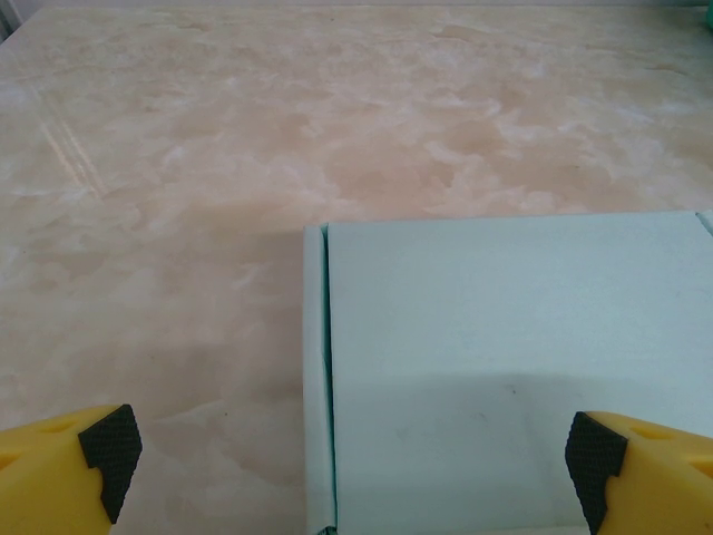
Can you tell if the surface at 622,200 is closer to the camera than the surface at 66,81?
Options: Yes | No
Yes

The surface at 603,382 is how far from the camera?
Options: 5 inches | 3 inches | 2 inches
5 inches

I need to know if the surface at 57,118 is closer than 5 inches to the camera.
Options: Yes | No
No

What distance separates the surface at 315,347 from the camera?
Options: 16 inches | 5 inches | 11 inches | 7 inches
5 inches

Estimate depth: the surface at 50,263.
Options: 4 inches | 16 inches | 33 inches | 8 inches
8 inches

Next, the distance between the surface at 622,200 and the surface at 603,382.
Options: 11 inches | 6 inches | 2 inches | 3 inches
6 inches

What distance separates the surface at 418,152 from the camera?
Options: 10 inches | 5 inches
10 inches

